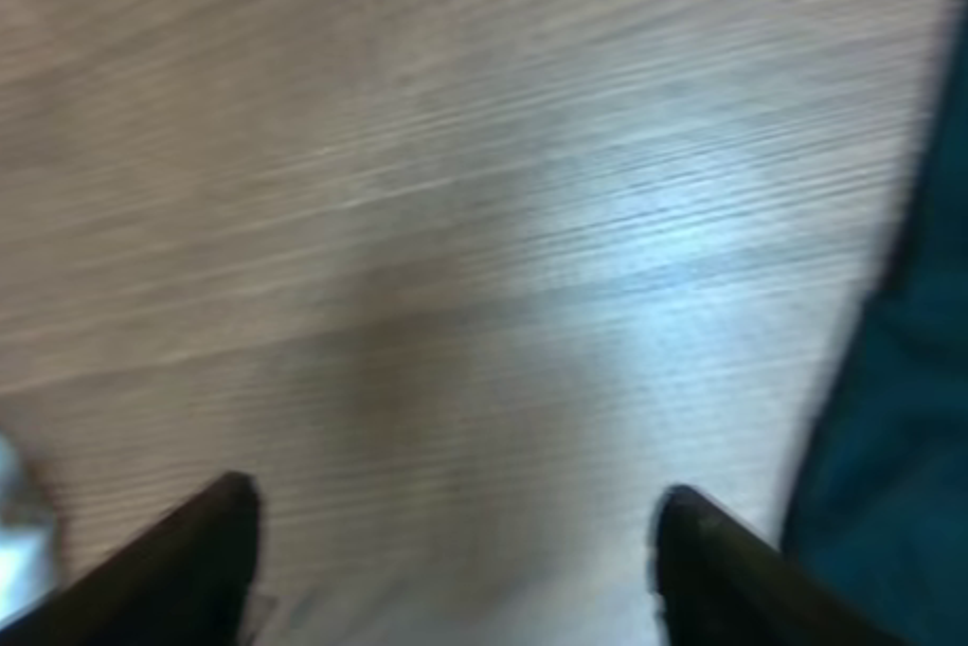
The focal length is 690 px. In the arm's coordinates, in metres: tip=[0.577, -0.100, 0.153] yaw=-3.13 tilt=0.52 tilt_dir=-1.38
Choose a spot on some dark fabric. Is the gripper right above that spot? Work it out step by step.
Dark fabric: at (960, 522)
Going straight down, the gripper lands at: (501, 385)
Gap right in the picture: about 0.158 m
Gap up in the picture: about -0.043 m
Picture right, in the arm's axes = (cos(yaw), sin(yaw)) = (cos(-3.13), sin(-3.13)) = (-1.000, -0.012)
Picture up, in the arm's axes = (-sin(yaw), cos(yaw)) = (0.012, -1.000)
Move = gap right * picture right + gap up * picture up = 0.158 * (-1.000, -0.012) + (-0.043) * (0.012, -1.000) = (-0.159, 0.041) m
Target = tip + move = (0.577, -0.100) + (-0.159, 0.041) = (0.418, -0.059) m
Distance to move = sqrt((-0.159)^2 + 0.041^2) = 0.164 m
Lined up (within 0.02 m)? 0.164 >= 0.02, so no
